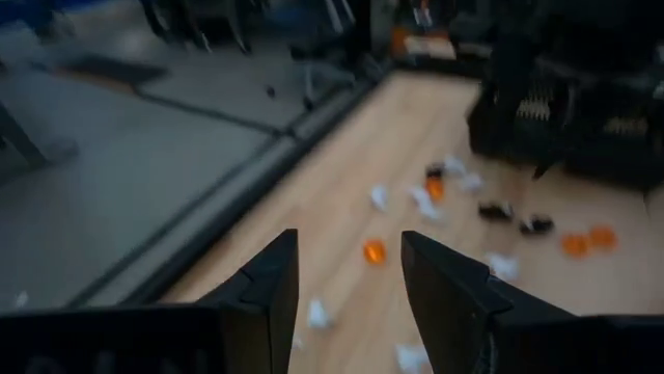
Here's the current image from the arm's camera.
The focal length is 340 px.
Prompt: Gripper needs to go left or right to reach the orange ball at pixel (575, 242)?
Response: right

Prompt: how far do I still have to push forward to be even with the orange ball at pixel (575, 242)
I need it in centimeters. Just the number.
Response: 19.4

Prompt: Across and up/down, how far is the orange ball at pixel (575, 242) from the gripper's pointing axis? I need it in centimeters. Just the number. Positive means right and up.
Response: 22.6, -10.5

